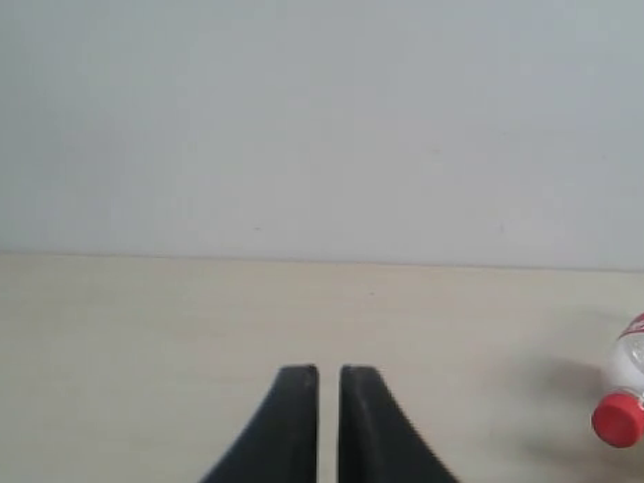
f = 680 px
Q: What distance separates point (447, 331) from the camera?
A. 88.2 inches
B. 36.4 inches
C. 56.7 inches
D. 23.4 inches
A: D.
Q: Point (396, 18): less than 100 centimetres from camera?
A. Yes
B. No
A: A.
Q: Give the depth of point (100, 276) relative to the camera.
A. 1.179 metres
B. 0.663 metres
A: B.
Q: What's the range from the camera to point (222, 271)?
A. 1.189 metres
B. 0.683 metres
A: B.
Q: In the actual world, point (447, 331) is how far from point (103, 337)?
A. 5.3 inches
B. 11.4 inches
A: B.
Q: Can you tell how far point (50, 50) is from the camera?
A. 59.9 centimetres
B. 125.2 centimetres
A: A.
